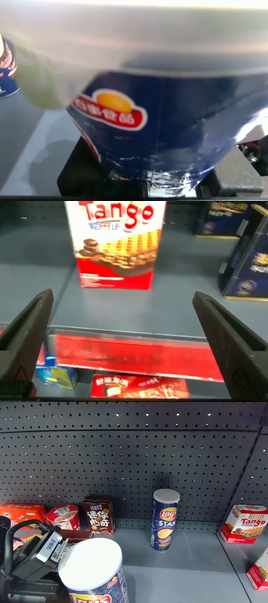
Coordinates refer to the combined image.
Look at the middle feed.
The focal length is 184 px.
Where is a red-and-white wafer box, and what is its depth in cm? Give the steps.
Location: (115, 242)
Opposite edges: (72, 245), (158, 245)
Span in pixels = 158 - 72 = 86 px
Real span ≈ 10.2 cm
Distance from the camera = focal length · real span / span in pixels = 184 · 10.2 / 86 = 21.8 cm
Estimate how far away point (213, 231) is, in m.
0.36
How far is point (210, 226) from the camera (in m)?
0.36
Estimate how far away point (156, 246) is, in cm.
21.6
